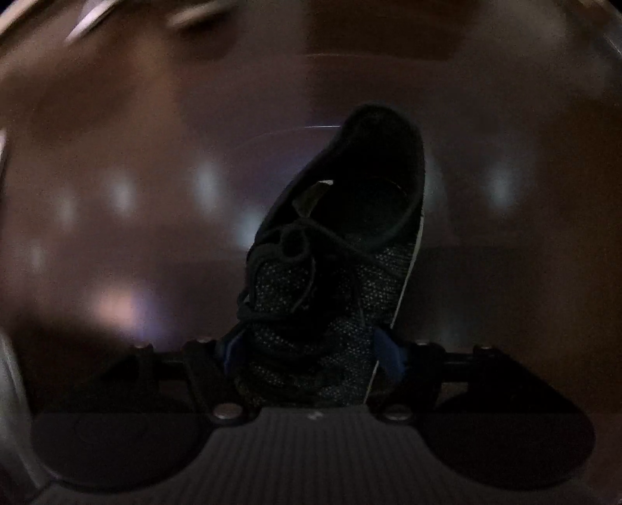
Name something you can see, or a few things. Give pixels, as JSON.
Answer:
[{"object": "black knit sneaker", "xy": [334, 272]}]

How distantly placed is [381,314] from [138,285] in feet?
0.655

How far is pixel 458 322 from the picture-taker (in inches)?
8.52

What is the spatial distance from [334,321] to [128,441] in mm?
93

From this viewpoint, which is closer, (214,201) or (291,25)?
(214,201)

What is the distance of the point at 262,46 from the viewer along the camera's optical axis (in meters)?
0.269

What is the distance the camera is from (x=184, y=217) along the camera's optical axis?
226 millimetres

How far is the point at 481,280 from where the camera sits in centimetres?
22.5

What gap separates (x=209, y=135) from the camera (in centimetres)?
24.2

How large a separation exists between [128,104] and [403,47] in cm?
34.6

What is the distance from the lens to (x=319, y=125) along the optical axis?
249 millimetres

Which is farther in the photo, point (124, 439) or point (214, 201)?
point (214, 201)

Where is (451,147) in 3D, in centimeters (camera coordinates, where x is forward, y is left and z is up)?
(25.2, -14.4, 11.4)

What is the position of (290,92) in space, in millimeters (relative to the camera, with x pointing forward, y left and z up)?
(256, 21, 169)

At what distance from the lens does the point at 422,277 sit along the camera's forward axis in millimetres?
221

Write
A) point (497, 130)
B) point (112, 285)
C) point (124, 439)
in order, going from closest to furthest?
point (124, 439)
point (112, 285)
point (497, 130)

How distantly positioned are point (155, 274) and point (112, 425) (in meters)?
0.195

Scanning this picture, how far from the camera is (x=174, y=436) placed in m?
0.045
